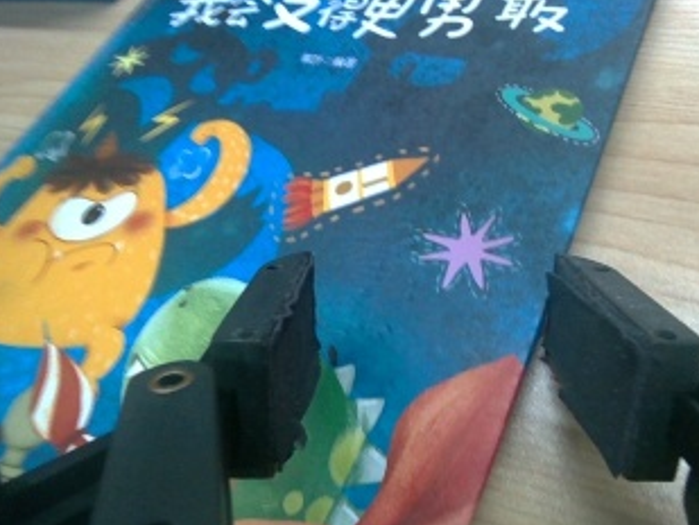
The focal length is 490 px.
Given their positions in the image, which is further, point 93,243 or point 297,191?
point 93,243

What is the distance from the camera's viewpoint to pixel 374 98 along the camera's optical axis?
0.149 metres

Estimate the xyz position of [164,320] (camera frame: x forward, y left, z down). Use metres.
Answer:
(0.124, 0.045, 0.014)

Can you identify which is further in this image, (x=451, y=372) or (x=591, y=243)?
(x=591, y=243)

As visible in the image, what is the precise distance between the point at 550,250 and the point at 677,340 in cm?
3.7

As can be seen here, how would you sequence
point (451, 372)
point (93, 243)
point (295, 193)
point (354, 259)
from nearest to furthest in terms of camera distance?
point (451, 372), point (354, 259), point (295, 193), point (93, 243)

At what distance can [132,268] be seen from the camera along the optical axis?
5.67 inches

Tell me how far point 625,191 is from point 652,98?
0.033 meters

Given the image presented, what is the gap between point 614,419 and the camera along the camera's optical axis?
2.63 inches

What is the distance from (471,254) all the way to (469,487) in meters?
0.044

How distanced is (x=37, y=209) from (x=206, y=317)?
4.10 inches

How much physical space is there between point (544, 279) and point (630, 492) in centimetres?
4.3

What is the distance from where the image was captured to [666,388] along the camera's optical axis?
61 mm

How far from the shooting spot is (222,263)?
12.9cm

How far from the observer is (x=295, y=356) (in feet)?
0.262

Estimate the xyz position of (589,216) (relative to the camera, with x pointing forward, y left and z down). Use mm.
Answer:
(119, -60, -12)

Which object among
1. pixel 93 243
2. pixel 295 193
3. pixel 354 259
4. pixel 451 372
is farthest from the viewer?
pixel 93 243

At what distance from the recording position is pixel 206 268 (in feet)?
0.428

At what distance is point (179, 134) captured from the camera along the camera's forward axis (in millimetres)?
176

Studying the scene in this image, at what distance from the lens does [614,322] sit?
67 millimetres

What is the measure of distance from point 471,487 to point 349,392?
1.09 inches

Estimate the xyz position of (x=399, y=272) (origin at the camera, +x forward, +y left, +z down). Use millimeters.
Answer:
(103, -11, 2)

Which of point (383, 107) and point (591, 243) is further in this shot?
point (383, 107)
